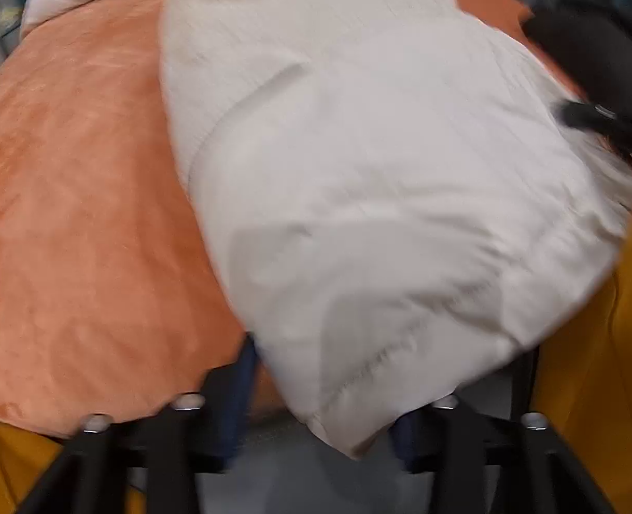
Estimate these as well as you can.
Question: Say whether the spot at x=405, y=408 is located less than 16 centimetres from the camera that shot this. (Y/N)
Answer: Y

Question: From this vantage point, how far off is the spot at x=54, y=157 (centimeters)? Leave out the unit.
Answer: 22.9

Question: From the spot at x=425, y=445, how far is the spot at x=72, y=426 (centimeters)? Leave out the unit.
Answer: 19.9

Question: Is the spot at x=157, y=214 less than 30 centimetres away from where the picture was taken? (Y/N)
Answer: Y

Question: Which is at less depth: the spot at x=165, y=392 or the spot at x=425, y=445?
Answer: spot at x=425, y=445

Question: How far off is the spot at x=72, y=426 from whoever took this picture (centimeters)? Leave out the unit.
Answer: 13.5

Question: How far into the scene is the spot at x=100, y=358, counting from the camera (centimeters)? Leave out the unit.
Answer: 15.3

